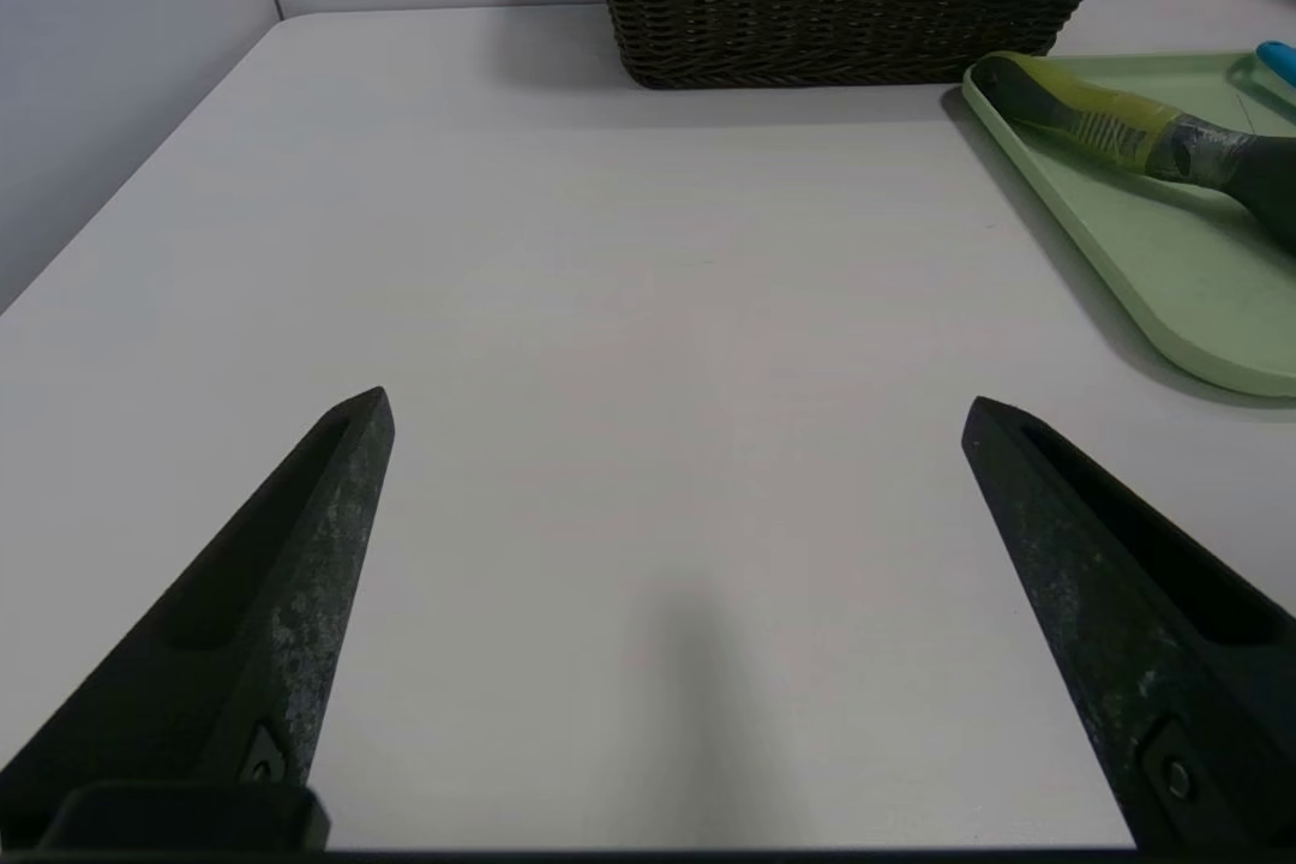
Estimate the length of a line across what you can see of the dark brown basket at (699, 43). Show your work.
Real size ≈ 23.4 cm
Edges: (619, 44), (1051, 44)
Size in the image = 1051 − 619 = 432 px
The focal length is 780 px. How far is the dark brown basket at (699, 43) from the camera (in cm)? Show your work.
Distance from the camera = focal length × real size / size in the image = 780 × 23.4 / 432 = 42.2 cm
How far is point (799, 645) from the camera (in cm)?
18.9
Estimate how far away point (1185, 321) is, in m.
0.270
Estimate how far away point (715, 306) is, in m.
0.290
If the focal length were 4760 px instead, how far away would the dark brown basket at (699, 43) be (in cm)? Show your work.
Distance from the camera = focal length × real size / size in the image = 4760 × 23.4 / 432 = 257.8 cm
